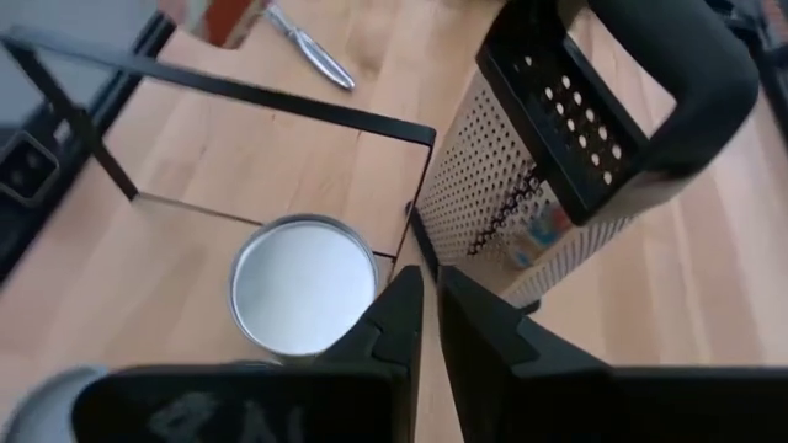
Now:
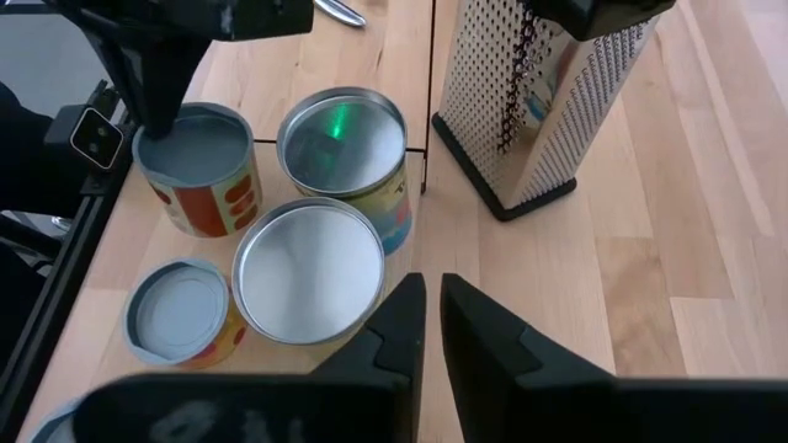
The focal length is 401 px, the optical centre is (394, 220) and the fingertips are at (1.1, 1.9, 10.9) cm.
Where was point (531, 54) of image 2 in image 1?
[522, 208]
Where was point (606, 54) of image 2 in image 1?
[594, 234]
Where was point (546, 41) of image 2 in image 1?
[540, 205]
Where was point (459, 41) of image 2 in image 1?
[450, 152]
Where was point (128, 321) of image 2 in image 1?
out of view
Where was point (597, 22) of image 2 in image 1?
[595, 217]
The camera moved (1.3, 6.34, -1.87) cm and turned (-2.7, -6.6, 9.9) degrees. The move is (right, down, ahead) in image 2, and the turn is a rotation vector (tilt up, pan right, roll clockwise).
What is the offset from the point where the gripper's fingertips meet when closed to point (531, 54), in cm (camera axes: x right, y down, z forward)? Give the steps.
In image 1: (522, 208)
Lens distortion: small
With the camera's turn undone = (522, 208) rotated by (2.7, 6.6, -9.9) degrees = (570, 161)
Shift in y = 161 − 54 = 107 px
Pixels from centre = 161 − 220 = -59 px
Depth = (focal length × move down − pixels from centre × move ahead) / shift = (401 × 6.34 − (-59) × (-1.87)) / 107 = (2542.34 − 110.33) / 107 = 2432.01 / 107 = 22.7 cm
Right of the camera = (x − centre x) × depth / focal length = (531 − 394) × 22.7 / 401 = 7.8 cm
Down from the camera = (y − centre y) × depth / focal length = (54 − 220) × 22.7 / 401 = -9.4 cm
Offset = (right, down, depth) − fingertips = (7.8, -9.4, 22.7) − (1.1, 1.9, 10.9) = (6.7, -11.3, 11.8) cm
Between the fingers? no
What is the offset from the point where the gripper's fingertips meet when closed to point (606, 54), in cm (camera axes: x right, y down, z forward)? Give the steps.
In image 1: (594, 234)
Lens distortion: small
With the camera's turn undone = (594, 234) rotated by (2.7, 6.6, -9.9) degrees = (653, 174)
Shift in y = 174 − 54 = 120 px
Pixels from centre = 174 − 220 = -46 px
Depth = (focal length × move down − pixels from centre × move ahead) / shift = (401 × 6.34 − (-46) × (-1.87)) / 120 = (2542.34 − 86.02) / 120 = 2456.32 / 120 = 20.5 cm
Right of the camera = (x − centre x) × depth / focal length = (606 − 394) × 20.5 / 401 = 10.8 cm
Down from the camera = (y − centre y) × depth / focal length = (54 − 220) × 20.5 / 401 = -8.5 cm
Offset = (right, down, depth) − fingertips = (10.8, -8.5, 20.5) − (1.1, 1.9, 10.9) = (9.7, -10.4, 9.6) cm
Between the fingers? no
